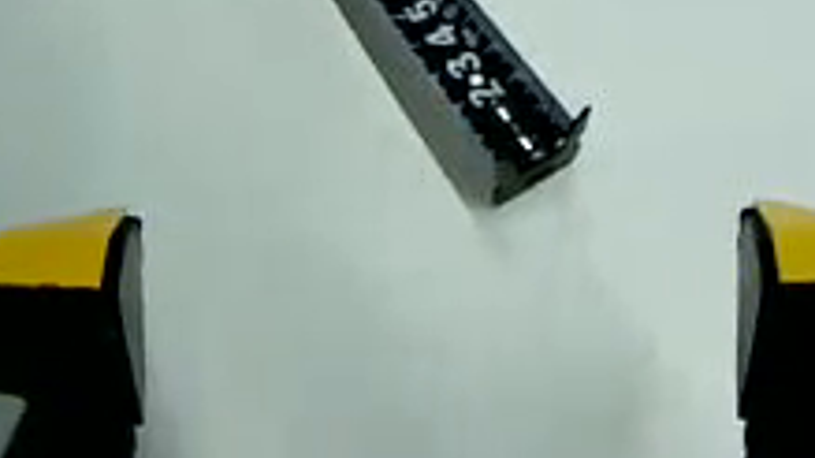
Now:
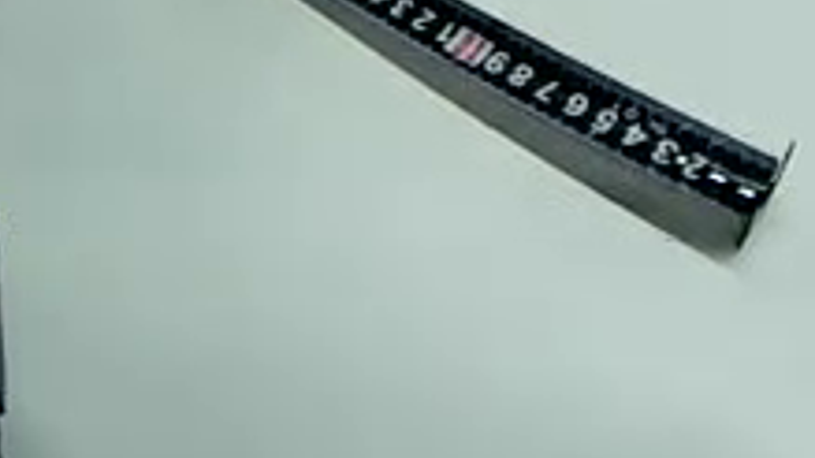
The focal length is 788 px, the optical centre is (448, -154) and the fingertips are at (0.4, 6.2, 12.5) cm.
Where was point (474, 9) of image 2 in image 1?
out of view
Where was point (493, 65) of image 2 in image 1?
out of view
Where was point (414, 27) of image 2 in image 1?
out of view
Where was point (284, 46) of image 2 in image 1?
out of view
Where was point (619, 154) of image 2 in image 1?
[414, 51]
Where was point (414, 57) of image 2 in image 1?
out of view
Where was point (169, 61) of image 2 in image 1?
out of view
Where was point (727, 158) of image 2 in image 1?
[523, 97]
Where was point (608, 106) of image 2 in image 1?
out of view
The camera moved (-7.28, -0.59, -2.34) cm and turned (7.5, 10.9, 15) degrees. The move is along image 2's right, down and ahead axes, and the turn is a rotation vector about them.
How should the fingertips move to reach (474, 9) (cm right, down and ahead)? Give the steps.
In image 1: out of view, so can't triangulate
Estimated depth ~ 24.8 cm
Right of the camera = (x - centre x) * depth / focal length = (474 - 448) * 24.8 / 788 = 0.8 cm
Down from the camera = (y - centre y) * depth / focal length = (9 - (-154)) * 24.8 / 788 = 5.1 cm
Offset = (right, down, depth) - fingertips = (0.8, 5.1, 24.8) - (0.4, 6.2, 12.5) = (0.4, -1.1, 12.3) cm
Between the fingers? no
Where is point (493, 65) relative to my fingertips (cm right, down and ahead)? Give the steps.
In image 1: out of view, so can't triangulate
Estimated depth ~ 23.1 cm
Right of the camera ~ 1.3 cm
Down from the camera ~ 6.6 cm
Offset = (right, down, depth) - fingertips = (1.3, 6.6, 23.1) - (0.4, 6.2, 12.5) = (0.9, 0.4, 10.6) cm
Between the fingers? no
